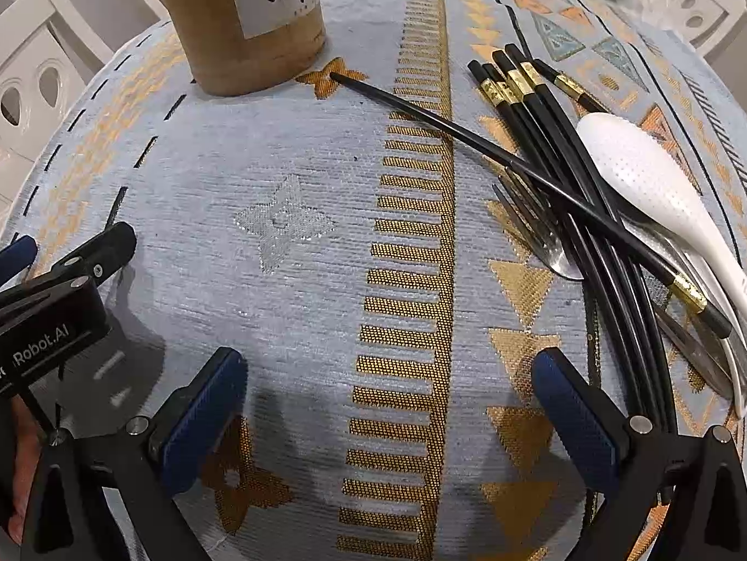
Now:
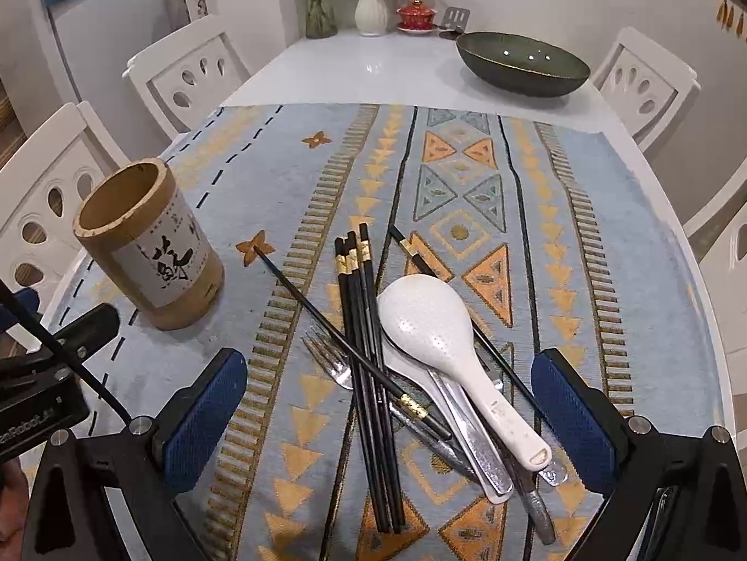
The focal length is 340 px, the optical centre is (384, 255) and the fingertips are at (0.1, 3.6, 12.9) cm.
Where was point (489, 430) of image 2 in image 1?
[739, 315]
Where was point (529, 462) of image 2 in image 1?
out of view
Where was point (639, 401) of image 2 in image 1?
out of view
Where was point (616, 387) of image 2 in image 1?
out of view
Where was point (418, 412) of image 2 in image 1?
[698, 300]
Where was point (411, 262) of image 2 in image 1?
[578, 103]
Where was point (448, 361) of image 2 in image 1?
[694, 226]
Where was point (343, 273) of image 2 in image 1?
[505, 101]
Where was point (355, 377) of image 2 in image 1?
[591, 256]
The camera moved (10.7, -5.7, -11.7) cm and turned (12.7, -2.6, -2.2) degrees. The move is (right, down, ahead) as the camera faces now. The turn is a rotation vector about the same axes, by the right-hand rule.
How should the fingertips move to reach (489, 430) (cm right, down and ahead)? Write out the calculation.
Same point in image 1: (739, 315)
Lens distortion: too large to triangulate
Estimated depth ≈ 19.5 cm
Right of the camera ≈ 7.0 cm
Down from the camera ≈ 11.5 cm
Offset = (right, down, depth) − fingertips = (7.0, 11.5, 19.5) − (0.1, 3.6, 12.9) = (6.9, 7.9, 6.6) cm
Would the fingertips close on that exact spot? no
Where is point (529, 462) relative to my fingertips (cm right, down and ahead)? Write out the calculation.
Same point in image 1: out of view, so can't triangulate
Estimated depth ≈ 16.2 cm
Right of the camera ≈ 8.7 cm
Down from the camera ≈ 12.3 cm
Offset = (right, down, depth) − fingertips = (8.7, 12.3, 16.2) − (0.1, 3.6, 12.9) = (8.6, 8.7, 3.3) cm
Would the fingertips close on that exact spot? no
